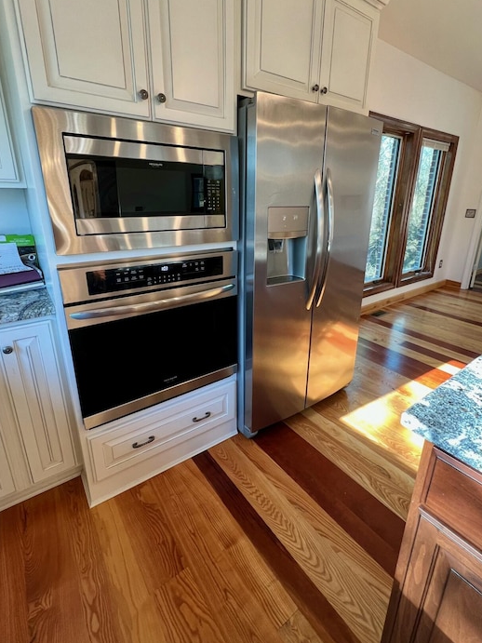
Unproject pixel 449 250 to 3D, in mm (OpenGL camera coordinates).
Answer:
(3094, 1073, -4645)

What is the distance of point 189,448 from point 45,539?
68 centimetres

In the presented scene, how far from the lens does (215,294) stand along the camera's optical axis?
1.56 m

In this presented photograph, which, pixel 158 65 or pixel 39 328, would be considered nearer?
pixel 158 65

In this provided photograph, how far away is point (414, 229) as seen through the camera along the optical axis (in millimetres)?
4113

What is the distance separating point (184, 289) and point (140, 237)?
31 centimetres

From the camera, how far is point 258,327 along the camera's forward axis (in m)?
1.66

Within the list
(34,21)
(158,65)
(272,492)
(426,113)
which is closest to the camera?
(34,21)

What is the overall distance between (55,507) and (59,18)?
1.89 m

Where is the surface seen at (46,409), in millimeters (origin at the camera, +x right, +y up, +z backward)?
(-834, -367, -1467)

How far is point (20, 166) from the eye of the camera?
136 centimetres

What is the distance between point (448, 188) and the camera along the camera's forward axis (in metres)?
4.09

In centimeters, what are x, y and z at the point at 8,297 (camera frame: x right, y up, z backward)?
(-96, 11, -138)

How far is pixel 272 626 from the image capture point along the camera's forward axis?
1.19 meters

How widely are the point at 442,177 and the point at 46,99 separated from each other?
4.59 meters

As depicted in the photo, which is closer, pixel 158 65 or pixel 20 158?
pixel 158 65

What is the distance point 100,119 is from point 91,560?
1.65 m

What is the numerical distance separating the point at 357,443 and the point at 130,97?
2019 mm

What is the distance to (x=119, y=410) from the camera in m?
1.47

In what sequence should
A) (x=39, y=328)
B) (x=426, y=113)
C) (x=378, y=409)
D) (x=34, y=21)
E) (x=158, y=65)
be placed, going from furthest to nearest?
(x=426, y=113) > (x=378, y=409) > (x=39, y=328) > (x=158, y=65) > (x=34, y=21)

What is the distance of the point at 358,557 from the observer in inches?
54.5

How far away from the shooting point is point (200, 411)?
1773 millimetres

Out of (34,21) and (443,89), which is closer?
(34,21)
